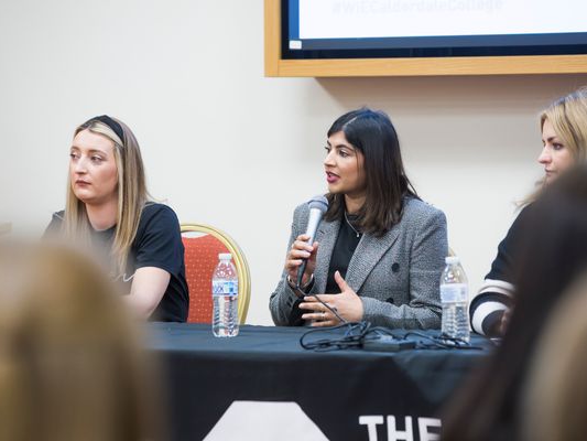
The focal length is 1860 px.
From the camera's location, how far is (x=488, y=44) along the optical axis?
7.27 m

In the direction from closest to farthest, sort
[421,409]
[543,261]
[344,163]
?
[543,261], [421,409], [344,163]

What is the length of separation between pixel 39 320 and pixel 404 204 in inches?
182

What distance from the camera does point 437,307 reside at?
18.3 feet

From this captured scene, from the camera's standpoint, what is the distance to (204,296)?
6323 mm

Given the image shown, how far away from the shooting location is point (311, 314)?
17.4 ft

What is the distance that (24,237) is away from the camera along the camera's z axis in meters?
1.53

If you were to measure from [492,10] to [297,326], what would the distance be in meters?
2.30

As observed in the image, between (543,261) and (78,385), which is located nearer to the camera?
(78,385)

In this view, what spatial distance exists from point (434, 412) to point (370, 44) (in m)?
3.58

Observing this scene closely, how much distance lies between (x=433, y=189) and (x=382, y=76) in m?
0.51

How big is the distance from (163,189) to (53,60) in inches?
31.0

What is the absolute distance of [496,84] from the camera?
763 cm

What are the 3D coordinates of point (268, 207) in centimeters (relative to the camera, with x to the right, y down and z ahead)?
(-11, -5, 801)

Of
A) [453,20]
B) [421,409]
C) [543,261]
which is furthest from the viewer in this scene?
[453,20]

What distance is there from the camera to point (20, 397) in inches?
51.8

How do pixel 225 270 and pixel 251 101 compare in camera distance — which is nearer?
pixel 225 270

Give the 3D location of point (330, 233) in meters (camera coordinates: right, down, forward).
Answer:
(0.12, 0.04, 5.94)

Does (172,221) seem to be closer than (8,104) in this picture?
Yes

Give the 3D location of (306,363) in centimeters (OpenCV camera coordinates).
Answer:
(3, 32, 413)

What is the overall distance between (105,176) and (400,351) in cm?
187

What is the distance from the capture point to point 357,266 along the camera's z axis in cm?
572

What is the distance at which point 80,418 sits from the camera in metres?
1.32
